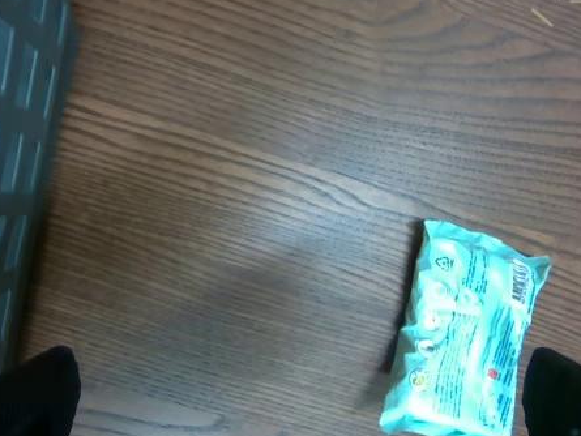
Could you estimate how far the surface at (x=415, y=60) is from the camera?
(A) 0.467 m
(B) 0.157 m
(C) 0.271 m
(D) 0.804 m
C
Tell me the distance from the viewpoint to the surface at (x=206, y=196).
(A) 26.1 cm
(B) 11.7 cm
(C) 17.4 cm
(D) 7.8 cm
A
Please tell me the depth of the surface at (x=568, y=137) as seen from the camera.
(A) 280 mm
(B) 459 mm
A
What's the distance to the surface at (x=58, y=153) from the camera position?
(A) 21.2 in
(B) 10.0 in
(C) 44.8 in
B
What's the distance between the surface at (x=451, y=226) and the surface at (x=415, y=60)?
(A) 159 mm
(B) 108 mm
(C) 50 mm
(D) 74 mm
B
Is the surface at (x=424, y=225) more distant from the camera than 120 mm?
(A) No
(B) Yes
B
